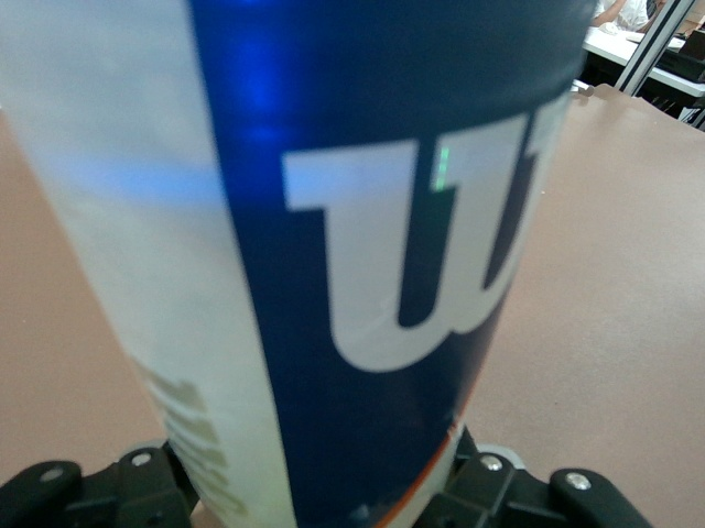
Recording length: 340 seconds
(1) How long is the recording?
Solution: 340 seconds
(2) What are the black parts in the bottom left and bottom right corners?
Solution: Gripper fingers
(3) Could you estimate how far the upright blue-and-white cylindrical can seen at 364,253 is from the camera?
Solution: 0.062 m
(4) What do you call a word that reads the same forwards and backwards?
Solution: A word that reads the same in both directions is called a palindrome.
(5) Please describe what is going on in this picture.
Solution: A blue and white cylindrical container fills the middle of the view, between two black gripper fingers at the bottom edge. Behind it is a plain tan surface. In the top right corner there is a metal post, a white table and part of a person.
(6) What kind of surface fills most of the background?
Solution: A plain tan tabletop
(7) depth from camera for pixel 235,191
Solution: 0.057 m
